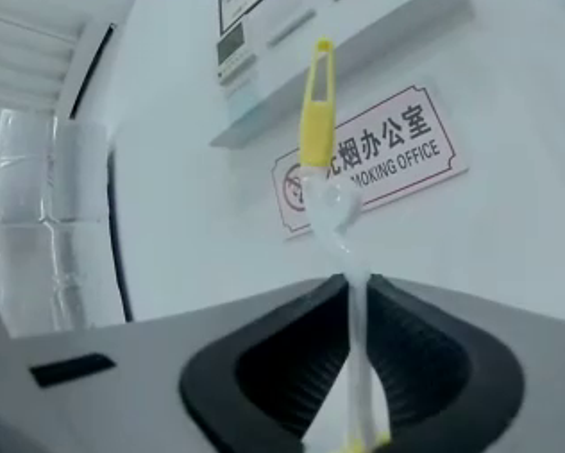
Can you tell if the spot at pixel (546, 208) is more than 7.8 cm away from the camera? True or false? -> True
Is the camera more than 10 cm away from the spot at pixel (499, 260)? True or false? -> True
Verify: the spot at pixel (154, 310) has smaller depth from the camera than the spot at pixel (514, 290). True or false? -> False
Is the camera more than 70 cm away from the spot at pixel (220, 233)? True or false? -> False
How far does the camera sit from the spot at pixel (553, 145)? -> 15.8 cm
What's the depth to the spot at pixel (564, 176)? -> 15.7 cm
